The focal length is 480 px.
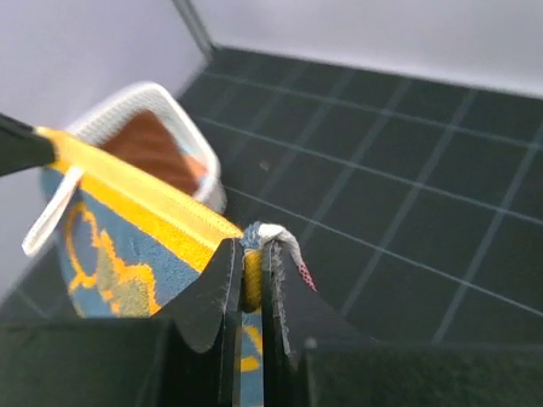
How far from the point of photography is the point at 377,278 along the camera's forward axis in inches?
22.82

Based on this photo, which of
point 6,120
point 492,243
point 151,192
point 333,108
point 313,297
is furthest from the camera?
point 333,108

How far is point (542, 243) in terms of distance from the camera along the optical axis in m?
0.54

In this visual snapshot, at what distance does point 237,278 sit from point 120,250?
0.12 m

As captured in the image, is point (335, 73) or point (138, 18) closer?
point (335, 73)

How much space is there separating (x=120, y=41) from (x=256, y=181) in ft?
1.36

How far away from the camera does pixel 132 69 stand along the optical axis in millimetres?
928

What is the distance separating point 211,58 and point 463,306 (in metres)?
0.68

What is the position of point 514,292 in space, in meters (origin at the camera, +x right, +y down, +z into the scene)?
(0.263, 0.097, 0.516)

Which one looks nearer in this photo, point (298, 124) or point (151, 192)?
point (151, 192)

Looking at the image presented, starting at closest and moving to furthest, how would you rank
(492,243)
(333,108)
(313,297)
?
(313,297)
(492,243)
(333,108)

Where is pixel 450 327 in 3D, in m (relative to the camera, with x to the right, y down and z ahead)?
(0.195, 0.135, 0.520)

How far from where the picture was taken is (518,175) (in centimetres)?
58.8

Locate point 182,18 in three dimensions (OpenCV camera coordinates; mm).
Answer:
(-187, -388, 977)

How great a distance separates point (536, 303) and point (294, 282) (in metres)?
0.49

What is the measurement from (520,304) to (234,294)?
1.633 feet

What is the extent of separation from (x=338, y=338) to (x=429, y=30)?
0.71m

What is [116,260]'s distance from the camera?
0.22 metres

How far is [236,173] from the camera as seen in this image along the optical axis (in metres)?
0.76

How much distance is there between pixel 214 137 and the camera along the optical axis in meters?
0.82

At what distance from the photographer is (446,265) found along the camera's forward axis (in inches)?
22.02

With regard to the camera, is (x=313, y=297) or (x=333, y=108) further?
(x=333, y=108)

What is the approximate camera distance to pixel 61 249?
28.3 cm
